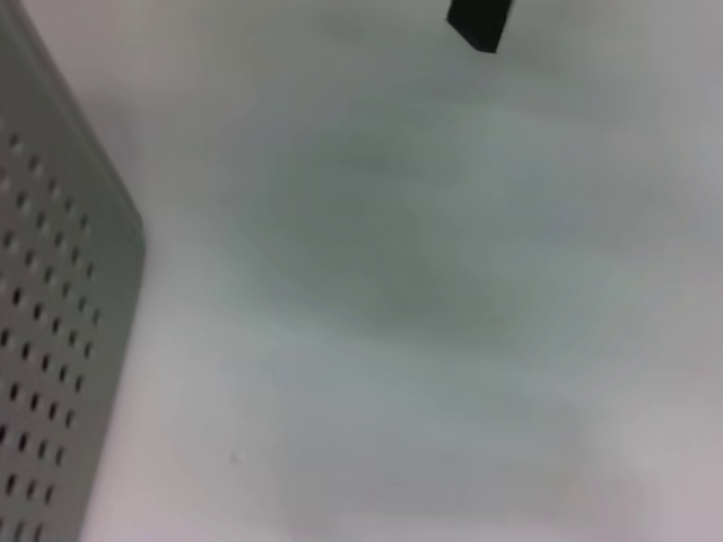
larger camera distance the surface at (332,101) or the surface at (122,426) ... the surface at (332,101)
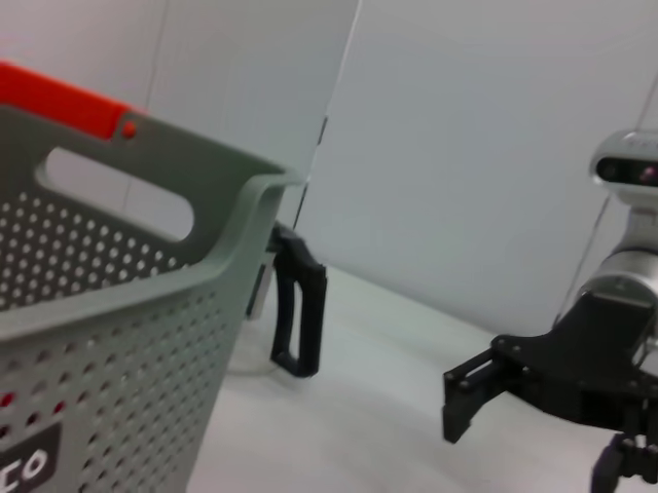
larger camera distance the surface at (217,105) or the surface at (584,192) ... the surface at (584,192)
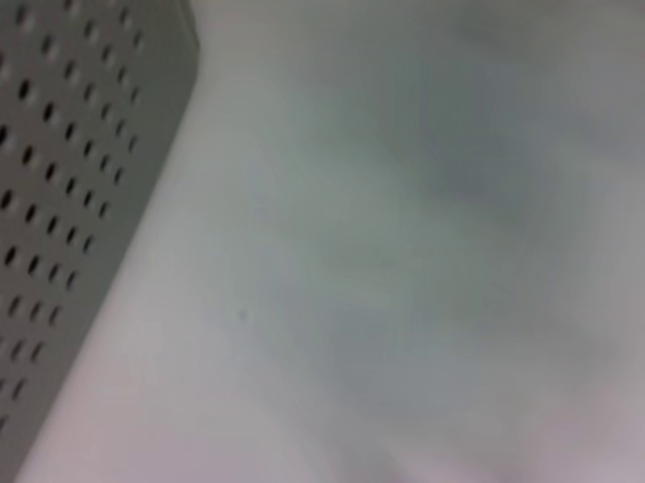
larger camera distance the surface at (496,136) or the surface at (30,19) ... the surface at (496,136)
